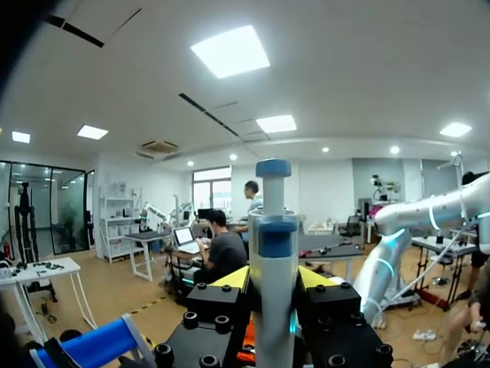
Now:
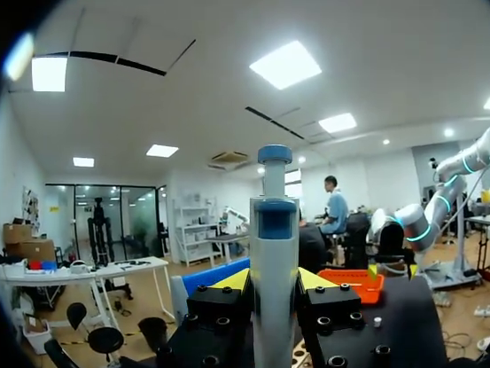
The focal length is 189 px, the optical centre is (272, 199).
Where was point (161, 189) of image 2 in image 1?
[91, 173]
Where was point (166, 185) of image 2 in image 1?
[94, 170]
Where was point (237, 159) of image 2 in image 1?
[166, 149]
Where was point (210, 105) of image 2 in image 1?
[143, 87]
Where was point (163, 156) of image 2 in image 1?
[93, 138]
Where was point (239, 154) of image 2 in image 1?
[169, 144]
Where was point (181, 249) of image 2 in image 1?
[104, 243]
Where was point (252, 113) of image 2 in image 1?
[186, 100]
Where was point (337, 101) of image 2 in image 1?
[280, 101]
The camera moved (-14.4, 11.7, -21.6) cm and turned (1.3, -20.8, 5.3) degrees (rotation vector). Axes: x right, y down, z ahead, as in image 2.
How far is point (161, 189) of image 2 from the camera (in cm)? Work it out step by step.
Match in image 1: (91, 173)
Lens distortion: too large to triangulate
Depth ≈ 521.6 cm
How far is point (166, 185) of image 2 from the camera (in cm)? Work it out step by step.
Match in image 1: (94, 170)
Lens distortion: too large to triangulate
Depth ≈ 469.9 cm
